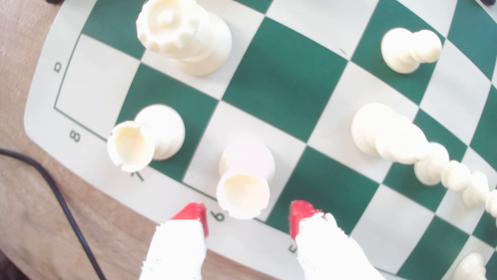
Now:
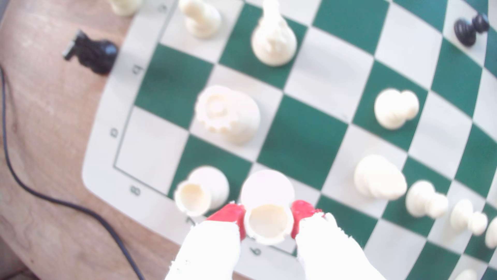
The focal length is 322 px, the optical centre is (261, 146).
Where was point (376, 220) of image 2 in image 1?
[376, 186]
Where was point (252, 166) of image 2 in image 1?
[217, 105]
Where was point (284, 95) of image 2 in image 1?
[266, 17]
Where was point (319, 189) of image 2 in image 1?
[305, 140]
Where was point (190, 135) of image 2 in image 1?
[141, 65]
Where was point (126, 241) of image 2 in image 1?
[68, 200]
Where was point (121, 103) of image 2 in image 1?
[69, 33]
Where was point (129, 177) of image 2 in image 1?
[69, 120]
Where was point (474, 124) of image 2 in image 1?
[493, 87]
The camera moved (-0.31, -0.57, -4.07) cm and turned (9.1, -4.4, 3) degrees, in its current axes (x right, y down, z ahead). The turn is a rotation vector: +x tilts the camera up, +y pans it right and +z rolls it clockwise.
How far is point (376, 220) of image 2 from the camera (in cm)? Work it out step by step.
Match in image 1: (376, 186)
Lens distortion: too large to triangulate
Depth by eye ≈ 16.3 cm
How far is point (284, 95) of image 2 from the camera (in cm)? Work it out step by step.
Match in image 1: (266, 17)
Lens distortion: too large to triangulate
Depth by eye ≈ 16.3 cm
